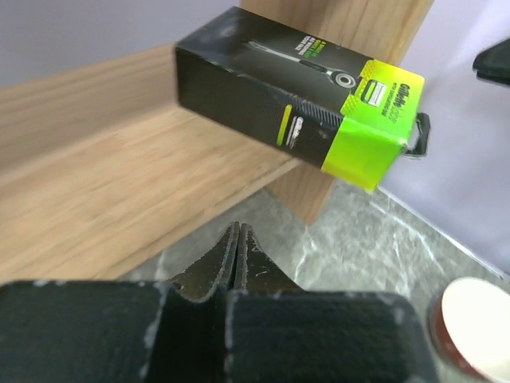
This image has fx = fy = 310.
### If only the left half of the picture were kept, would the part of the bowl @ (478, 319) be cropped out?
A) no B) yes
B

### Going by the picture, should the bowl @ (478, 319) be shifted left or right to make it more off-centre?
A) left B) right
B

